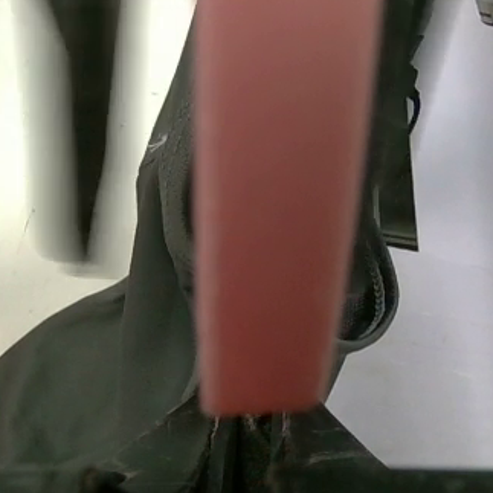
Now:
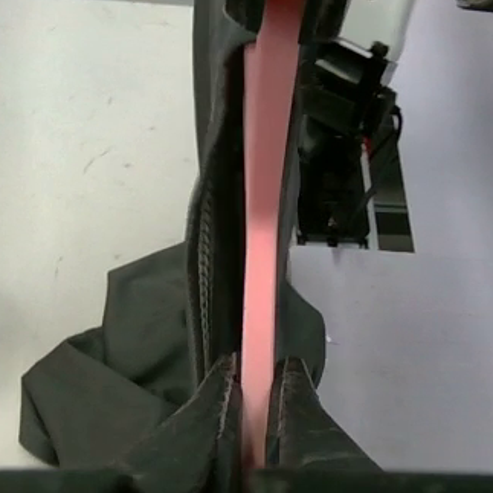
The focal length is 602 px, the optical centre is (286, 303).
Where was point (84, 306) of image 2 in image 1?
[52, 260]
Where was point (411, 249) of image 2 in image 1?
[414, 247]
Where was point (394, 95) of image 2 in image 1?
[414, 72]
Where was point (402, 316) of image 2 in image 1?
[399, 315]
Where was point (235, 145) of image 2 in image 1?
moved
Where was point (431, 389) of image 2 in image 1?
[424, 396]
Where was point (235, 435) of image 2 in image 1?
on the gripper
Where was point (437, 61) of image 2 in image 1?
[456, 70]
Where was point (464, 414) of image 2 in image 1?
[459, 427]
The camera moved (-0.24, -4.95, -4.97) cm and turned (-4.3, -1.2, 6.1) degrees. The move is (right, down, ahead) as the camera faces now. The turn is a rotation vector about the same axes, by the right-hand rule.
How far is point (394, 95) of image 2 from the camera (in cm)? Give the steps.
Match in image 1: (414, 72)
Lens distortion: small
Corrected for the turn = (414, 72) rotated by (4.3, 1.2, -6.1) degrees = (403, 4)
Disparity in y = 4 − 95 = -91 px
Pixels from centre = 4 − 303 = -299 px
Depth = (focal length × move down − pixels from centre × move ahead) / disparity = (602 × (-4.95) − (-299) × (-4.97)) / (-91) = (-2979.9 − 1486.03) / (-91) = -4465.93 / (-91) = 49.1 cm
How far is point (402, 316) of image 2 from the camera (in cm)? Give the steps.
Match in image 1: (399, 315)
Lens distortion: small
Corrected for the turn = (399, 315) rotated by (4.3, 1.2, -6.1) degrees = (411, 257)
Disparity in y = 257 − 316 = -59 px
Pixels from centre = 257 − 303 = -46 px
Depth = (focal length × move down − pixels from centre × move ahead) / disparity = (602 × (-4.95) − (-46) × (-4.97)) / (-59) = (-2979.9 − 228.62) / (-59) = -3208.52 / (-59) = 54.4 cm
